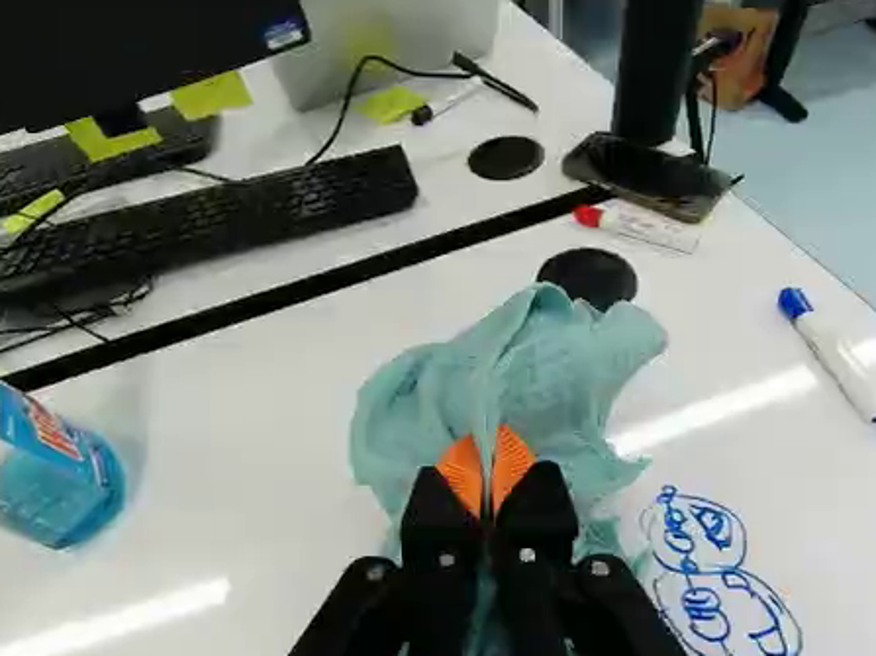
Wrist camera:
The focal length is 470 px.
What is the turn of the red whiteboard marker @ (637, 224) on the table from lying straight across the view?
34°.
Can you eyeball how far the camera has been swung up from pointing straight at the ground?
42°.
